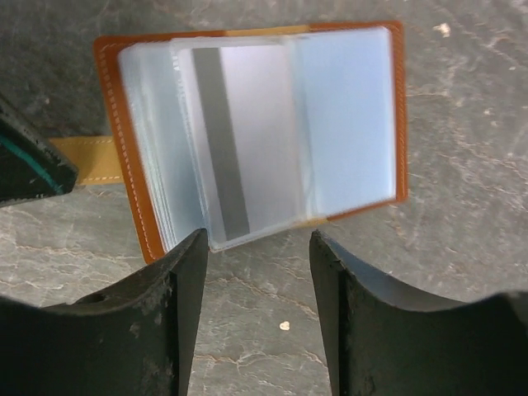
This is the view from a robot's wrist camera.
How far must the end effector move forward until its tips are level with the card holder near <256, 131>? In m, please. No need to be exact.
roughly 0.04 metres

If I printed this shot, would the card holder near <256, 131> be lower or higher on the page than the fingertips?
higher

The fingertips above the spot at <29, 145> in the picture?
no

